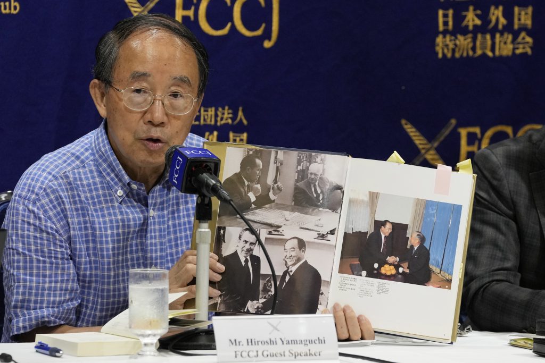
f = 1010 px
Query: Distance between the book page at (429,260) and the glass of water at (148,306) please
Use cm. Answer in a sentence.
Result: The book page at (429,260) and the glass of water at (148,306) sit about 44 cm from each other.
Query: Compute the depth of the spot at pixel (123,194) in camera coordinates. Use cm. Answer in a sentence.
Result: The camera is separated from the spot at pixel (123,194) by 172 cm.
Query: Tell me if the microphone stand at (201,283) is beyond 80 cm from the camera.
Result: yep
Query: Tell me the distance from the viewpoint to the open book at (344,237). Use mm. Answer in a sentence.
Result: Relative to the camera, the open book at (344,237) sits at a depth of 1491 mm.
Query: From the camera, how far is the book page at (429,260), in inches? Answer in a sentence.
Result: The camera is separated from the book page at (429,260) by 58 in.
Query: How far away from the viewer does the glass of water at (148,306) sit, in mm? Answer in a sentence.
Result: The glass of water at (148,306) has a depth from the camera of 1275 mm.
